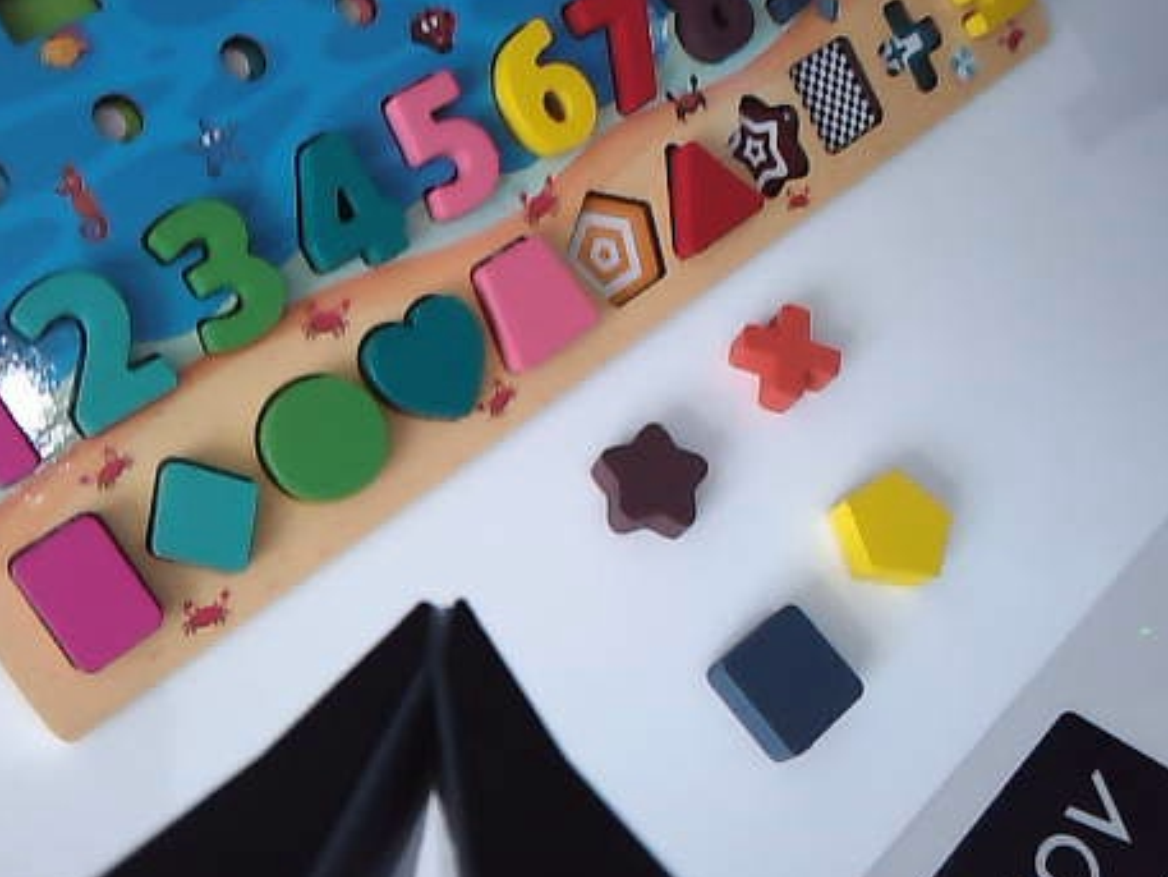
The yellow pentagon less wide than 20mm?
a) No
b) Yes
a
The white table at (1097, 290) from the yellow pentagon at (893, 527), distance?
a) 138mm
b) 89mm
a
